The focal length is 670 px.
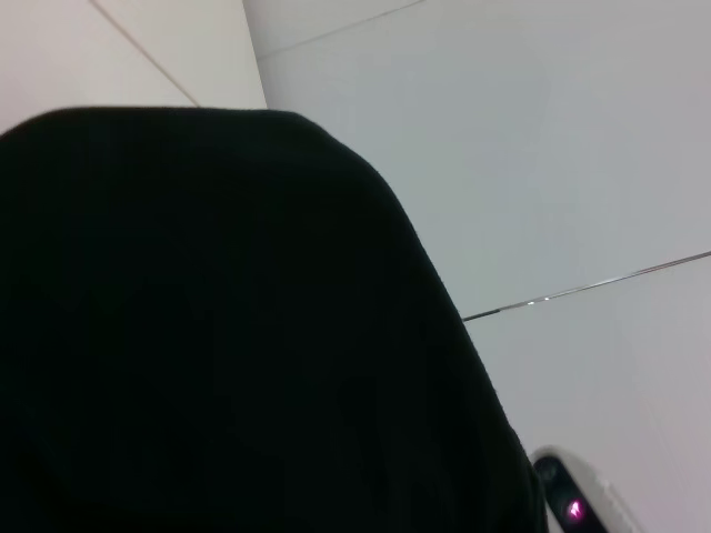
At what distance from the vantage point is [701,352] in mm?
672

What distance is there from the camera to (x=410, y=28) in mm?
765

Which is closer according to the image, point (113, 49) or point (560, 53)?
point (113, 49)

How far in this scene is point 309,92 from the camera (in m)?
0.78

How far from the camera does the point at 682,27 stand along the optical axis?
708 millimetres

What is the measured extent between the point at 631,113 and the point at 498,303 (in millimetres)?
241

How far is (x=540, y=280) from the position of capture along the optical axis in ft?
2.32

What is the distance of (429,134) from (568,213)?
17.1 cm

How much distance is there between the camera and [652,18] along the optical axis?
2.345ft

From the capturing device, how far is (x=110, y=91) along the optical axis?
39.1cm

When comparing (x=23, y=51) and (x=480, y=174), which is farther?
(x=480, y=174)

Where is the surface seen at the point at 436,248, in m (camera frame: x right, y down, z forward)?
(0.095, -0.024, 0.731)

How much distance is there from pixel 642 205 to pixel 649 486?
0.28 metres

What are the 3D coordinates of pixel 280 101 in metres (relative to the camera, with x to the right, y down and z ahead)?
(-0.078, -0.196, 0.786)

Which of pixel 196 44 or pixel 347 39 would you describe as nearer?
pixel 196 44

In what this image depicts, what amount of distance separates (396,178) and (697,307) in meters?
0.33

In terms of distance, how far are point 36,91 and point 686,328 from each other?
617mm

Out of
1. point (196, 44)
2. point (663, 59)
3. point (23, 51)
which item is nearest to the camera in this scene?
point (23, 51)

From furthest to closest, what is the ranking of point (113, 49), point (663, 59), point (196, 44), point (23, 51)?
point (663, 59) → point (196, 44) → point (113, 49) → point (23, 51)

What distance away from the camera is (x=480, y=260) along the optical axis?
0.72 metres

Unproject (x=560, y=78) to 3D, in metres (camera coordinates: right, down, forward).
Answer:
(0.226, -0.205, 0.727)

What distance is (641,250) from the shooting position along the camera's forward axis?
2.273ft

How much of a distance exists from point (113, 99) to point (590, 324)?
509 millimetres
